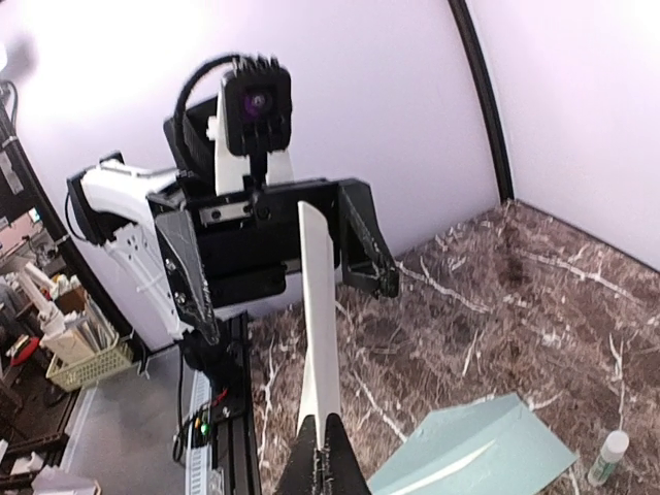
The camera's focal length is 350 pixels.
Q: How far is point (32,353) from where the picture was taken? Reply in plain English.
A: Somewhere near 82.5in.
Q: Next, the distance between point (151,351) and point (158,398). Reply in plain English.
A: Best guess: 7.6in.
Q: Depth of point (151,351) from the viewer? Reply in plain English.
A: Close to 31.5in.
